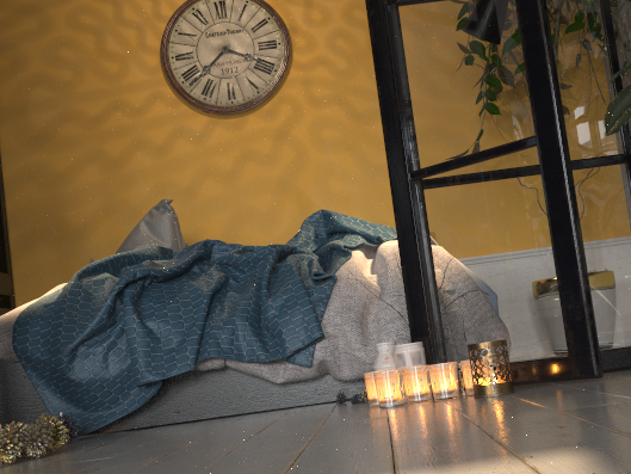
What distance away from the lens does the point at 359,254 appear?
384cm

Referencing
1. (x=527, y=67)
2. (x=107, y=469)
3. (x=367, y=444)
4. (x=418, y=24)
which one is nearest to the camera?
(x=367, y=444)

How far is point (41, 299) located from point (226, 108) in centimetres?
231

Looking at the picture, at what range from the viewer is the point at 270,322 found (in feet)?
11.7

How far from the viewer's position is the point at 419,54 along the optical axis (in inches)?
123

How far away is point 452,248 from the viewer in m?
3.05

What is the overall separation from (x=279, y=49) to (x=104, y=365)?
2851 millimetres

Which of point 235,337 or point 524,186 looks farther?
point 235,337

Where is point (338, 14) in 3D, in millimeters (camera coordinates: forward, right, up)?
(6009, 131, 1261)

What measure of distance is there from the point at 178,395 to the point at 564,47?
1.74 meters

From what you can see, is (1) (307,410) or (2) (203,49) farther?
(2) (203,49)

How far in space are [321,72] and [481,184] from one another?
3141 mm

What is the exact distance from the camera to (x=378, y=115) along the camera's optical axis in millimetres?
5930

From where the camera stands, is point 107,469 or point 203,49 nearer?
point 107,469

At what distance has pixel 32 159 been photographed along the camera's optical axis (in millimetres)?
6015

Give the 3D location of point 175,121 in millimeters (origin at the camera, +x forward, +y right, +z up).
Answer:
(5993, -776, 648)

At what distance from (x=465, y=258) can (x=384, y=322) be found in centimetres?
58

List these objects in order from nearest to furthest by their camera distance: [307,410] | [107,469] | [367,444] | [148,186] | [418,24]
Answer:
[367,444] → [107,469] → [418,24] → [307,410] → [148,186]

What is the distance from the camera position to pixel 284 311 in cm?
354

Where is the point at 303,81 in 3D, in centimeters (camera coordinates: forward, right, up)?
(598, -6, 87)

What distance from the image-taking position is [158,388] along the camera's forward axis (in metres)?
3.55

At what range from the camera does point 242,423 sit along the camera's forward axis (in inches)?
123

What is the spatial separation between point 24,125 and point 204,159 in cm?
102
